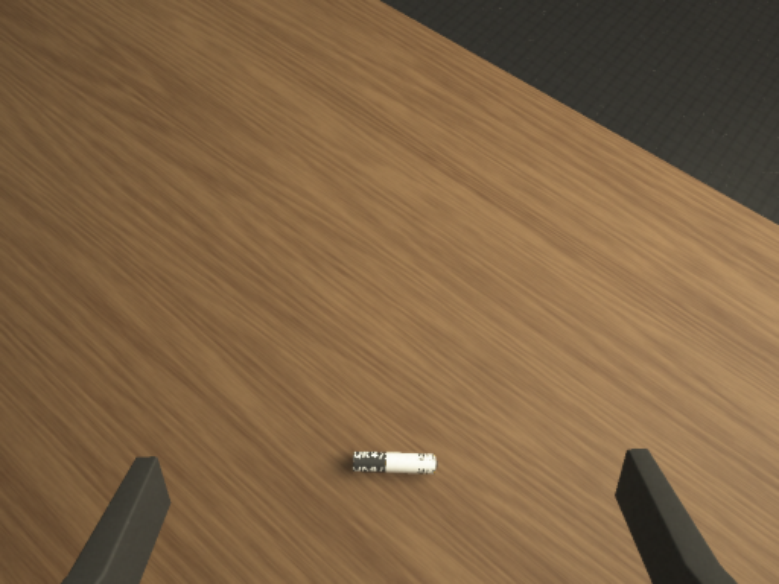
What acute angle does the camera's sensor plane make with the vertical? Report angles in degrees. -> 63
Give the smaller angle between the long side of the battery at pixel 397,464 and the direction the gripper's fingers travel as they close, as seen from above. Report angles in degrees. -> 2
